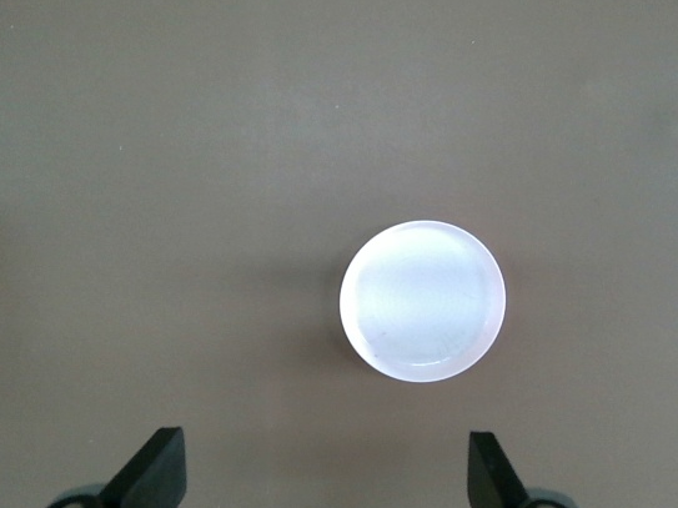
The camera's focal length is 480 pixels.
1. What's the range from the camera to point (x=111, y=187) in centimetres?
54.9 centimetres
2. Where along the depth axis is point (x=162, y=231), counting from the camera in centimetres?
55.3 centimetres
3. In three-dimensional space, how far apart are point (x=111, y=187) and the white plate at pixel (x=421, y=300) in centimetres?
36.8 centimetres
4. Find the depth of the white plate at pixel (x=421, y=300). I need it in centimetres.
54.7 centimetres
